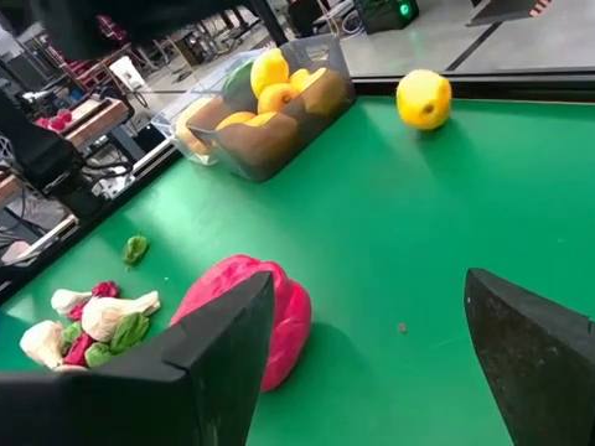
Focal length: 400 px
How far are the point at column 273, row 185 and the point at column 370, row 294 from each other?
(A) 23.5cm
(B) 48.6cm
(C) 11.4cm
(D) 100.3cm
(A) 23.5cm
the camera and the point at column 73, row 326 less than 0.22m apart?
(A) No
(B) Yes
(A) No
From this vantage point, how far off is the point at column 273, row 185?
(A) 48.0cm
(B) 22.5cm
(A) 48.0cm
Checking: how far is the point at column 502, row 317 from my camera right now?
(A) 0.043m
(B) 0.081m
(B) 0.081m
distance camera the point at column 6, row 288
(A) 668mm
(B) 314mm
(A) 668mm
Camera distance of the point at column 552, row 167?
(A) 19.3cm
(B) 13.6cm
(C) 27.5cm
(C) 27.5cm
